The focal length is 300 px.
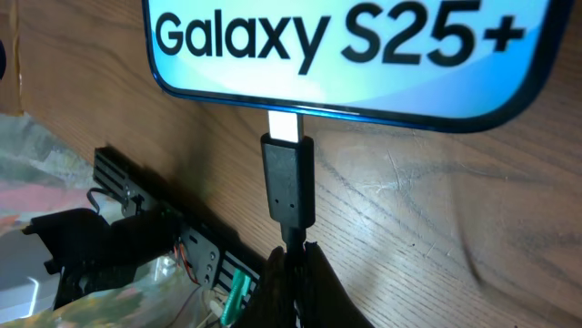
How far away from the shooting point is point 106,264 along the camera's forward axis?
302mm

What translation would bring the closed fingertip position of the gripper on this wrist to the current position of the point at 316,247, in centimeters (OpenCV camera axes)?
(0.9, -1.0, -0.7)

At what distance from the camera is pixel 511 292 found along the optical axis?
0.219 meters

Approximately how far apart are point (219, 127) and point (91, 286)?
8.07 inches

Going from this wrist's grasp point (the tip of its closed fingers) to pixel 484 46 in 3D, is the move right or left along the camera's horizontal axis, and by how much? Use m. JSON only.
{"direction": "right", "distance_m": 0.025}

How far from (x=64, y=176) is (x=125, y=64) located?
1.940 feet

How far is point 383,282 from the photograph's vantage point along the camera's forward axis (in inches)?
10.76

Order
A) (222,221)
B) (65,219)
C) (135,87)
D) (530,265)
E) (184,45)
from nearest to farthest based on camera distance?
1. (184,45)
2. (530,265)
3. (65,219)
4. (222,221)
5. (135,87)

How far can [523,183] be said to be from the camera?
8.05 inches

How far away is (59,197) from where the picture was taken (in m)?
0.847

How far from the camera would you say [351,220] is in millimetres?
280

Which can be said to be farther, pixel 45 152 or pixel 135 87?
pixel 45 152

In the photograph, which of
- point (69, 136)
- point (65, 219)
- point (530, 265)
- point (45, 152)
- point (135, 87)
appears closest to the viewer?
point (530, 265)

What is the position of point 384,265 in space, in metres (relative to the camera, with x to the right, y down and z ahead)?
(0.088, 0.094, 0.270)

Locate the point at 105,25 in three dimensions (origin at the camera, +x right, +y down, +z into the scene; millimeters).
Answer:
(-272, -203, 436)

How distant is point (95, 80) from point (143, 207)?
0.235m

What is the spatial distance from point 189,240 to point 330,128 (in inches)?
8.94

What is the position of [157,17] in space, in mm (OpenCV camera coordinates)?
(-29, -32, 65)

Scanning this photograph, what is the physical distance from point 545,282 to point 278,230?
0.228m

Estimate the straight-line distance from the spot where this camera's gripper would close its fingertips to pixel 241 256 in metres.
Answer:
0.271

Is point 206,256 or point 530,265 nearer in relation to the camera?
point 530,265

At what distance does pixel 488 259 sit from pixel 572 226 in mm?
56

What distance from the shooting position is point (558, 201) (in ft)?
0.643

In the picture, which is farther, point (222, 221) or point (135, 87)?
point (135, 87)

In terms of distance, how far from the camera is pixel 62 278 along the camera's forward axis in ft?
0.867

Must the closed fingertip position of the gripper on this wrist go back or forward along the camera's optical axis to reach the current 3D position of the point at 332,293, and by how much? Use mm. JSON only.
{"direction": "back", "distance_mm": 31}

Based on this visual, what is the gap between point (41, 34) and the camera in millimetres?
550
